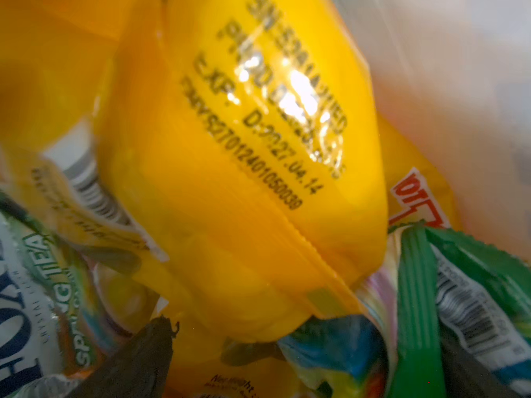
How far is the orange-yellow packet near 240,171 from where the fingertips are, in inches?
I estimate 2.7 inches.
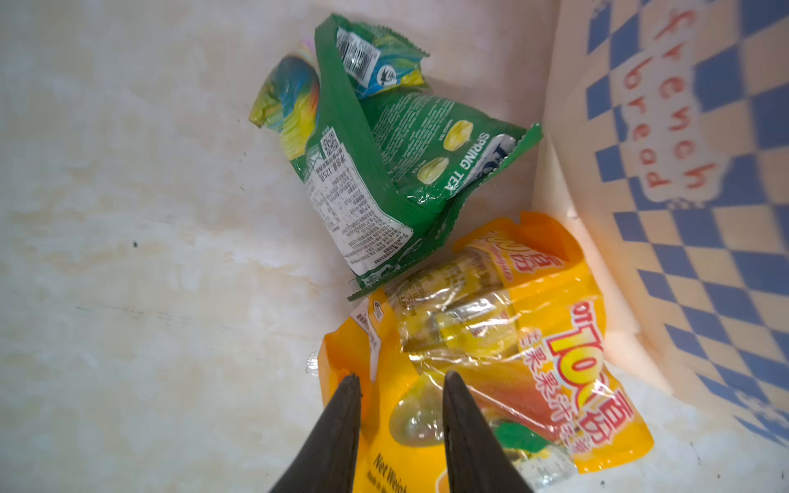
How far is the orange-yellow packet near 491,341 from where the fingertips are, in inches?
I estimate 1.9 inches.
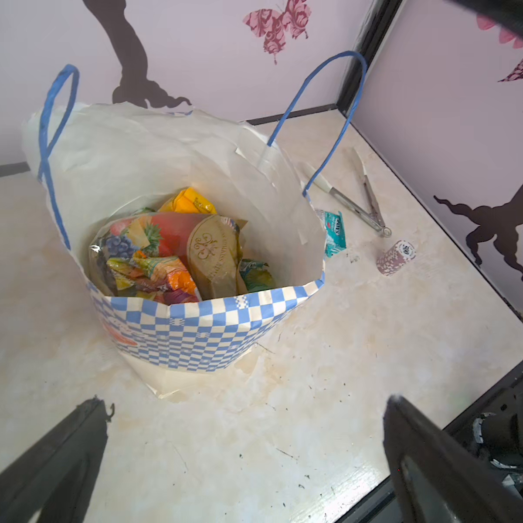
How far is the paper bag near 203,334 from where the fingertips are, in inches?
I estimate 6.6 inches.
